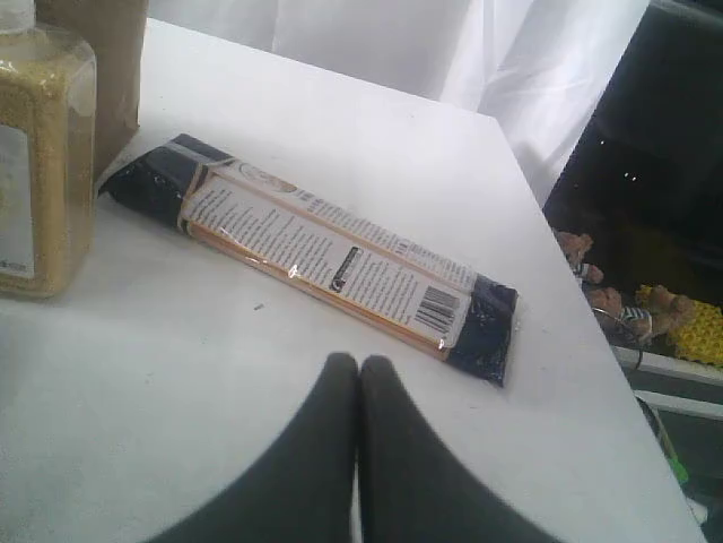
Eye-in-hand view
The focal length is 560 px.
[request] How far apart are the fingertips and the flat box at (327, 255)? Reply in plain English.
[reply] 25.7 cm, roughly.
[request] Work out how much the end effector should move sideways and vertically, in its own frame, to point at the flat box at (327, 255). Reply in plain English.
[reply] Go 1.9 cm to the left and 6.3 cm down.
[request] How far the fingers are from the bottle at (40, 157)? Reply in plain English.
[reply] Estimated at 21.2 cm.
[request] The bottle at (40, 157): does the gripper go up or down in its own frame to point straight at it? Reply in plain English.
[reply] In gripper coordinates, pointing straight at the bottle at (40, 157) requires the gripper to move up.
